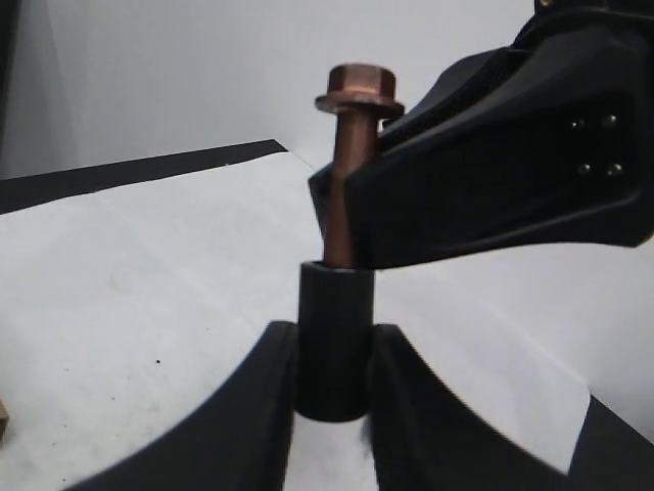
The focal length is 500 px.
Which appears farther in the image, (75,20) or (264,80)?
(75,20)

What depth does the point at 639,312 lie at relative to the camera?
0.665m

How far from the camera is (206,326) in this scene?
19.84 inches

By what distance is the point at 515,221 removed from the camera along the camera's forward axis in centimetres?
12.0

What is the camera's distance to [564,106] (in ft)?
0.381

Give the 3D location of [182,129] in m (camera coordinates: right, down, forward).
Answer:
(-0.292, -0.190, 1.016)

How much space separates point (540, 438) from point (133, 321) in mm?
466

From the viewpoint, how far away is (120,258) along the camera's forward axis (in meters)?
0.527

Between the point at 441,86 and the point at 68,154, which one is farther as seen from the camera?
the point at 68,154

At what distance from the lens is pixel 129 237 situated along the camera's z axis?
0.558 m

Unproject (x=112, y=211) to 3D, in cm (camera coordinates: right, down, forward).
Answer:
(-24.5, -1.4, 57.9)

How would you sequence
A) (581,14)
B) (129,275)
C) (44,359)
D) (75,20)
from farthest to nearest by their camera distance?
(75,20)
(129,275)
(44,359)
(581,14)

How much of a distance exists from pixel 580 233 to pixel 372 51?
2.220 feet

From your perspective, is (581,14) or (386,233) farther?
(581,14)

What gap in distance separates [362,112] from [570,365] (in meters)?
0.737

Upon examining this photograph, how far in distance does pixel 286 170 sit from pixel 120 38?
0.497 metres

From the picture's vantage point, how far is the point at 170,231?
0.594 meters

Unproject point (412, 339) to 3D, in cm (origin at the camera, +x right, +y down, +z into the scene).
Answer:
(10.5, 14.3, 62.9)

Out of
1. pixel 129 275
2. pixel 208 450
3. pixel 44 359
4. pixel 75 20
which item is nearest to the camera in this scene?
pixel 208 450

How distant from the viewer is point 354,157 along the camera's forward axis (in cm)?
12.0

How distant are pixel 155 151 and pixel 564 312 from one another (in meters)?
0.836

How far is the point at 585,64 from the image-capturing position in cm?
11.6

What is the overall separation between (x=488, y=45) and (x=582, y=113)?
0.599m
